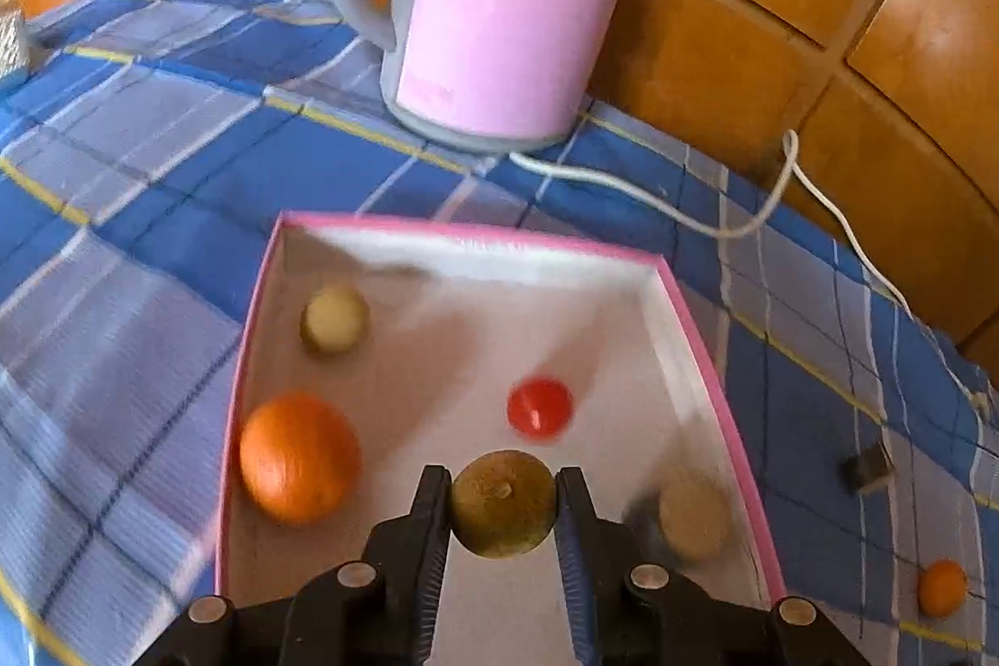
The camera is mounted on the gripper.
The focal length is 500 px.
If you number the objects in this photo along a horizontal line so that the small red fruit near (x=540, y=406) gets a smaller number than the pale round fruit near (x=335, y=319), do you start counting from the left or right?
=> Right.
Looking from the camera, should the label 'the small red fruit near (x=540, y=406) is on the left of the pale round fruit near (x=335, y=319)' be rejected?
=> Yes.
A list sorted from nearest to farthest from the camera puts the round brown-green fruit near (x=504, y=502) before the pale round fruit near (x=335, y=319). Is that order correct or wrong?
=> Correct.
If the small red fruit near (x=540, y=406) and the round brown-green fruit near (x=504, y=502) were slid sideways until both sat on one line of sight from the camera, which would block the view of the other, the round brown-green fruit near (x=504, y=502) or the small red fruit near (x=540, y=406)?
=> The round brown-green fruit.
